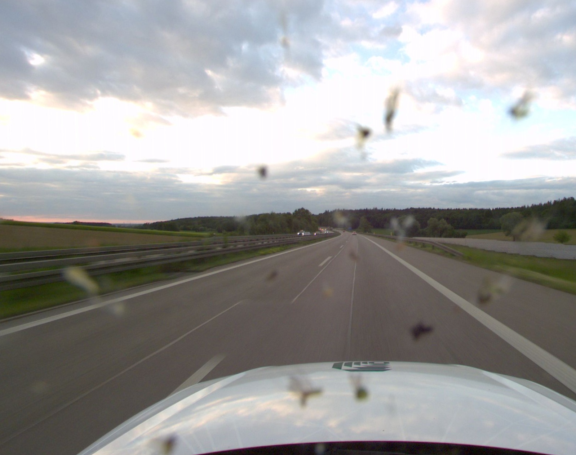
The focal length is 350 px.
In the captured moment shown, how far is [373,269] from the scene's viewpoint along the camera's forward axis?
44.0ft

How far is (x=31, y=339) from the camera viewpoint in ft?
19.6

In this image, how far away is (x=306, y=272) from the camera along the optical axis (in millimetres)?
13454

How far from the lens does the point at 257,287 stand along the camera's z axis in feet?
33.1

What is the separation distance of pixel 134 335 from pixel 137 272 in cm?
782

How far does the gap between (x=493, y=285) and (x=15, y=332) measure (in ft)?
32.5

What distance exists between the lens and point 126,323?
6606 mm

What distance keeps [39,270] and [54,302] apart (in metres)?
3.18

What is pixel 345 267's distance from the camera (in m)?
14.6

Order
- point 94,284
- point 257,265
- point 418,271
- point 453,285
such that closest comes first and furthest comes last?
point 453,285
point 94,284
point 418,271
point 257,265

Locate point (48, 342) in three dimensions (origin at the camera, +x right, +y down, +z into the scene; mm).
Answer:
(-3260, 1611, 5699)

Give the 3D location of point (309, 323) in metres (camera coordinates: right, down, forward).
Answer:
(0.40, 1.59, 5.87)

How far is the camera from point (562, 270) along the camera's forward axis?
10.7 metres

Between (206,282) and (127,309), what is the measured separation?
11.8 feet

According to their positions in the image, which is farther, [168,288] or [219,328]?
[168,288]

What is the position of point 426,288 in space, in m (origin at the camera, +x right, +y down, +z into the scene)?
(3.63, 1.56, 8.54)

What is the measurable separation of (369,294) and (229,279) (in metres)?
5.40

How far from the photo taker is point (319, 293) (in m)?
8.62

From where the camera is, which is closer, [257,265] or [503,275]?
[503,275]

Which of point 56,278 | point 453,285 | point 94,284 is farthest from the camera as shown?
point 94,284

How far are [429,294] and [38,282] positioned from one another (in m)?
9.10

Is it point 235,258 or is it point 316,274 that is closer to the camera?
point 316,274

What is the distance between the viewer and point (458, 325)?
16.9ft
